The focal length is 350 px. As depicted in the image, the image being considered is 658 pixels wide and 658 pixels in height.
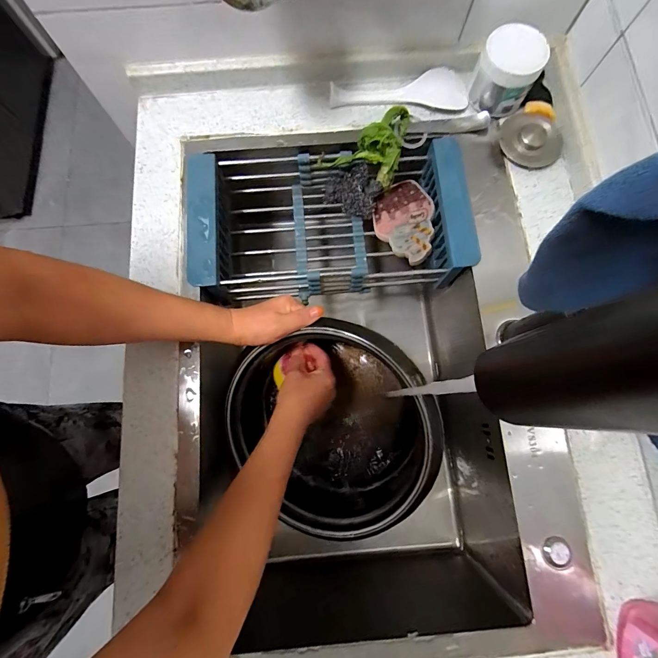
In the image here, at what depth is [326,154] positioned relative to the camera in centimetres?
49.6

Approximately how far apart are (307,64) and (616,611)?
75.3cm

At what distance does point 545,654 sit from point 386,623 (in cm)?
16.3

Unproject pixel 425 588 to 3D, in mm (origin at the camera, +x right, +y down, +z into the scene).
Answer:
(125, 337, 452)

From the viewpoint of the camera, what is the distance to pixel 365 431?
52.8 cm

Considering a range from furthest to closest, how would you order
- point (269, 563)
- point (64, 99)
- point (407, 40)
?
point (64, 99), point (269, 563), point (407, 40)

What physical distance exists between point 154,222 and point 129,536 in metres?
0.376

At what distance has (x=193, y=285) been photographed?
17.35 inches

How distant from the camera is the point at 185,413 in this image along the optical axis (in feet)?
1.357

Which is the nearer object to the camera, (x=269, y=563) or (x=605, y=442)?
(x=605, y=442)

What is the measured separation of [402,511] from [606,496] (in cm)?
22.8

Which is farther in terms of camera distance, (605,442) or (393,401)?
(393,401)

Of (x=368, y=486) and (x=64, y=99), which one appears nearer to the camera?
(x=368, y=486)

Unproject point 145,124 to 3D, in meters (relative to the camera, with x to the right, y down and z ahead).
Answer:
(-0.261, -0.291, 0.495)

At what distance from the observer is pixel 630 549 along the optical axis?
375mm

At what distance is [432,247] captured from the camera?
523mm

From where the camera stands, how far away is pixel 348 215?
1.772 ft

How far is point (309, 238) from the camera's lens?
544mm

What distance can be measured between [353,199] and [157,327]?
337 mm

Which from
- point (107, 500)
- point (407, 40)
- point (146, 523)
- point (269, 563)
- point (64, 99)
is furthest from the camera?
point (64, 99)

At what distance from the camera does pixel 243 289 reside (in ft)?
1.603

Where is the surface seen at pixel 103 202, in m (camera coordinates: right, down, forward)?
(-0.892, -0.500, 1.377)

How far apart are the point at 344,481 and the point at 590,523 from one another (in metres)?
0.296
